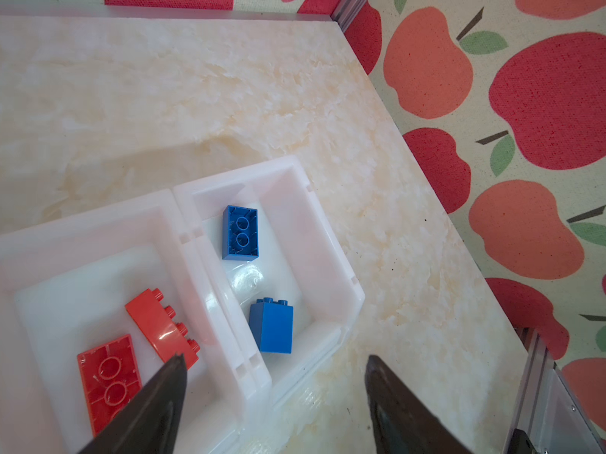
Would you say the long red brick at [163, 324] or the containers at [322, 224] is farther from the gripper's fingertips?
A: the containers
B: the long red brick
A: the containers
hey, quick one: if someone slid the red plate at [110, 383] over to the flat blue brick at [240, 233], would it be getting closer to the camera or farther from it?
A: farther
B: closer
A: farther
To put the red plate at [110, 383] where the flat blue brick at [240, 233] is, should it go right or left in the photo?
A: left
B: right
B: right
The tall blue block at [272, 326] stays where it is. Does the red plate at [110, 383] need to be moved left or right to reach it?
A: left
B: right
B: right
